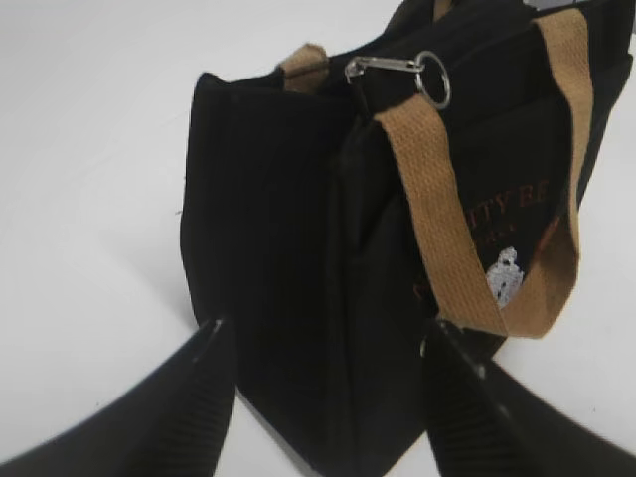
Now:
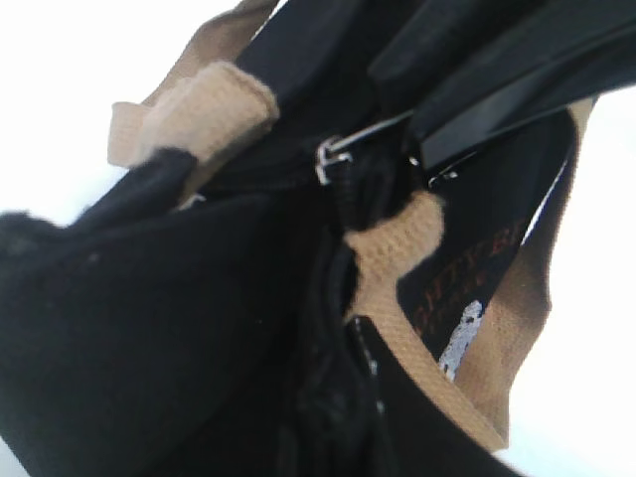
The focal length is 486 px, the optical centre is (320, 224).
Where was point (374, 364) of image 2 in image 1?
on the gripper
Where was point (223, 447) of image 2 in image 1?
on the gripper
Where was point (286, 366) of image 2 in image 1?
on the gripper
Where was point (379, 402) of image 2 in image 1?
on the gripper
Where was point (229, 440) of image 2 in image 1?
on the gripper
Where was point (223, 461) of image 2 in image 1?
on the gripper
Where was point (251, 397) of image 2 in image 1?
on the gripper
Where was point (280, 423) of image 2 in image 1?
on the gripper
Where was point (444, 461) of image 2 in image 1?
on the gripper
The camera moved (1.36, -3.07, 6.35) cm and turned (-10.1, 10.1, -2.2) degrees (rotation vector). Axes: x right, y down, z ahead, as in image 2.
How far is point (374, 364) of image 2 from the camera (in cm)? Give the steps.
Match in image 1: it moves with the camera, so can't triangulate
Depth by eye ≈ 9.1 cm
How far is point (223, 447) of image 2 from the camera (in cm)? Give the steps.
Match in image 1: it moves with the camera, so can't triangulate
Depth by eye ≈ 6.7 cm
